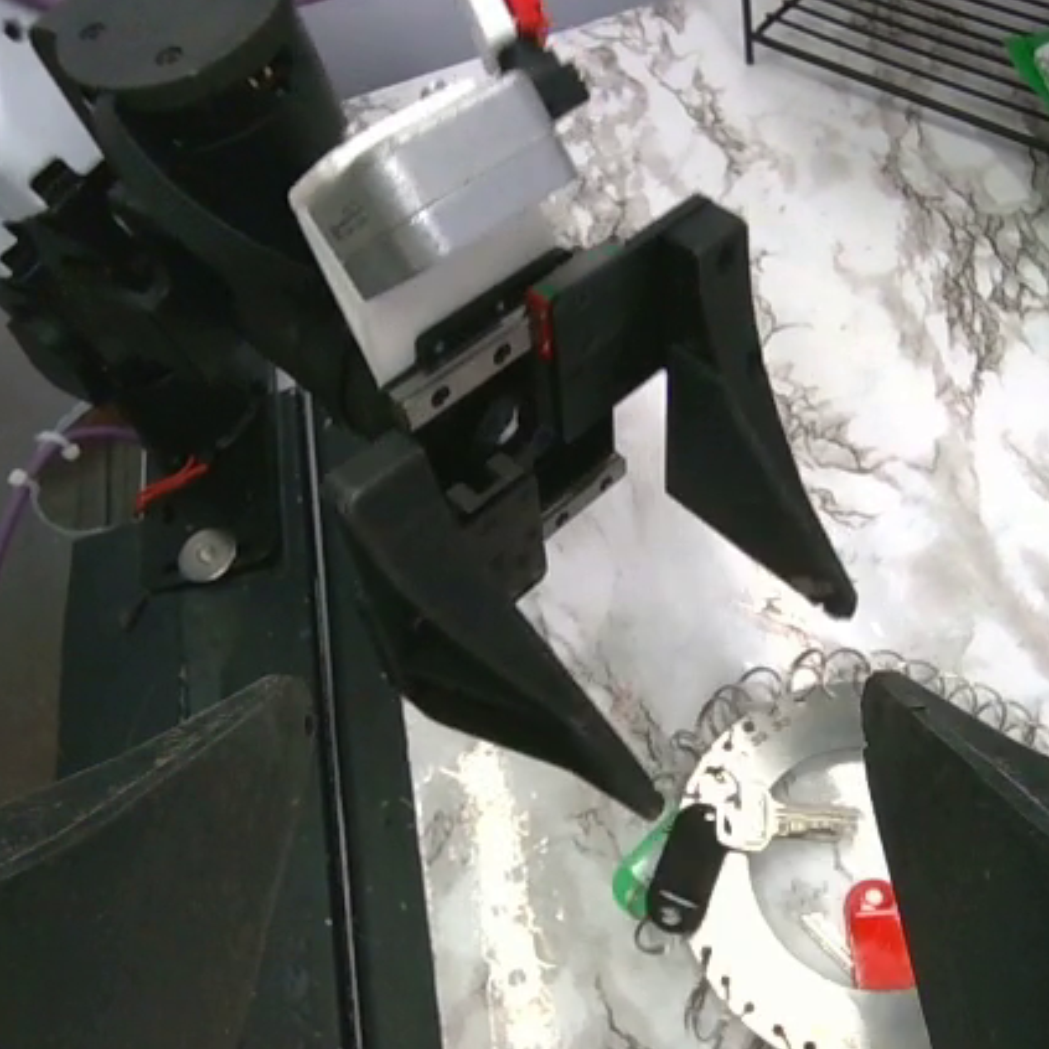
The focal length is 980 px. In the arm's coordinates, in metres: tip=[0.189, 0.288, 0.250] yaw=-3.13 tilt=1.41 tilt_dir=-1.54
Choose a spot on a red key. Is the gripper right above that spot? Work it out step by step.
Red key: pixel (879, 948)
Where the gripper would land: (705, 949)
Offset right in the image: about 0.060 m
Offset up in the image: about -0.002 m
Image right, in the arm's axes = (cos(yaw), sin(yaw)) = (cos(-3.13), sin(-3.13)) = (-1.000, -0.012)
Image up, in the arm's axes = (-sin(yaw), cos(yaw)) = (0.012, -1.000)
Move = offset right * image right + offset up * image up = 0.060 * (-1.000, -0.012) + (-0.002) * (0.012, -1.000) = (-0.060, 0.001) m
New position = tip + move = (0.189, 0.288) + (-0.060, 0.001) = (0.129, 0.289) m
Distance to move = sqrt((-0.060)^2 + 0.001^2) = 0.060 m
Lined up (within 0.02 m)? 0.060 >= 0.02, so no
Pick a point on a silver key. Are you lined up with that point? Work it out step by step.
Silver key: pixel (752, 817)
Where the gripper would land: (705, 949)
Offset right in the image: about 0.021 m
Offset up in the image: about 0.047 m
Image right, in the arm's axes = (cos(yaw), sin(yaw)) = (cos(-3.13), sin(-3.13)) = (-1.000, -0.012)
Image up, in the arm's axes = (-sin(yaw), cos(yaw)) = (0.012, -1.000)
Move = offset right * image right + offset up * image up = 0.021 * (-1.000, -0.012) + 0.047 * (0.012, -1.000) = (-0.020, -0.047) m
New position = tip + move = (0.189, 0.288) + (-0.020, -0.047) = (0.169, 0.241) m
Distance to move = sqrt((-0.020)^2 + (-0.047)^2) = 0.051 m
Lined up (within 0.02 m)? 0.051 >= 0.02, so no
